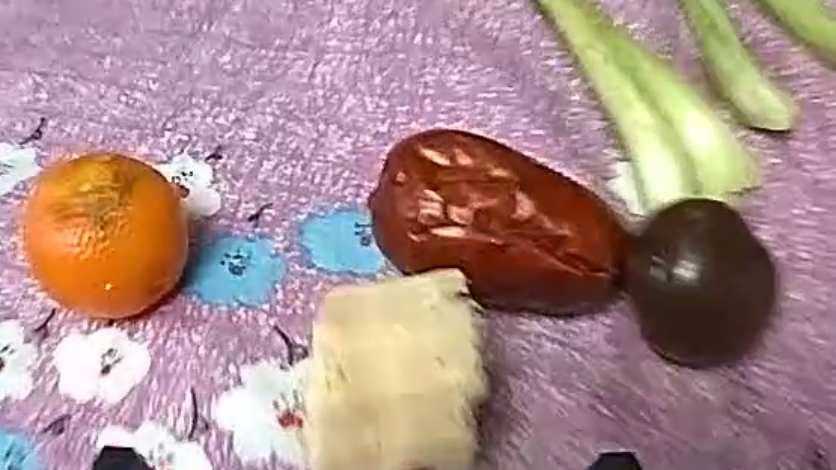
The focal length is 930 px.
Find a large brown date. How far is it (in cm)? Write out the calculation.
Location: (529, 238)
Opposite edges: (378, 177), (618, 274)
Size in pixels = √((618 - 378)² + (274 - 177)²) = 259 px
Real size ≈ 4.6 cm
Depth = focal length × real size / size in pixels = 930 × 4.6 / 259 = 16.5 cm
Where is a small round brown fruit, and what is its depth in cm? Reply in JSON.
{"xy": [696, 271], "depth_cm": 14.7}
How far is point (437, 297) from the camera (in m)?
0.143
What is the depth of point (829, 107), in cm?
19.0
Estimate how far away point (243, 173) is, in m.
0.202
